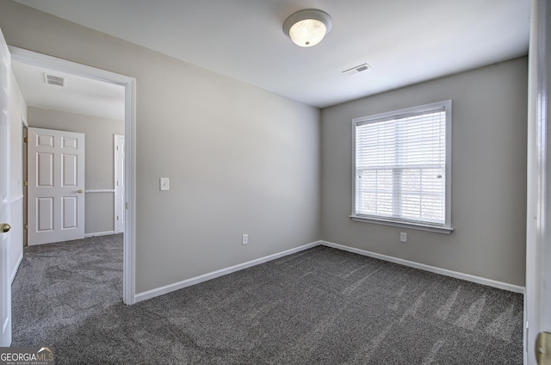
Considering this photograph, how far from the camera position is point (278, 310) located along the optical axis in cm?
231

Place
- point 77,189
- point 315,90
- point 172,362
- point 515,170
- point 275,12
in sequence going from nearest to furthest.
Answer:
point 172,362
point 275,12
point 515,170
point 315,90
point 77,189

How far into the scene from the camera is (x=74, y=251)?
407 centimetres

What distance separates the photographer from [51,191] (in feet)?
15.1

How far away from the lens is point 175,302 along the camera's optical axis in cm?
244

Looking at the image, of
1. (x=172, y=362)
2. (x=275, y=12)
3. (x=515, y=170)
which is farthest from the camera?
(x=515, y=170)

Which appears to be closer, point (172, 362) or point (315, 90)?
point (172, 362)

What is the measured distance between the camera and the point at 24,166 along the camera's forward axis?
14.3ft

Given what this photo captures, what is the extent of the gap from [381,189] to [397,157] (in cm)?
52

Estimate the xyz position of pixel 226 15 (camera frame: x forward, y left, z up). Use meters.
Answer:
(1.99, 0.39, 1.34)

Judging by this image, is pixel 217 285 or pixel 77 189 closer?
pixel 217 285

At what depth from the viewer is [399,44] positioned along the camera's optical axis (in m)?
2.38

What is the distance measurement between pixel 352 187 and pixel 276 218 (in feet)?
4.45

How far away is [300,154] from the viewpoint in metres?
4.15

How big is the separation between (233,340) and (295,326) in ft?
1.69

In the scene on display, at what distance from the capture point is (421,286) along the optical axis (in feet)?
9.21

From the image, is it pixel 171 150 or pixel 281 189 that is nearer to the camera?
pixel 171 150

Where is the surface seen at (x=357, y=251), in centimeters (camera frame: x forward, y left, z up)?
(397, -131, -111)

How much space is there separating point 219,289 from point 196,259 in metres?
0.45

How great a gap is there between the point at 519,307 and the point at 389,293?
3.67 ft

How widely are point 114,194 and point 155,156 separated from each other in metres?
3.78

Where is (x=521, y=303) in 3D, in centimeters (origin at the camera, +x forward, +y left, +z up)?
(241, -239, -117)

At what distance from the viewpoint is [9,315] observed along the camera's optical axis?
69.2 inches
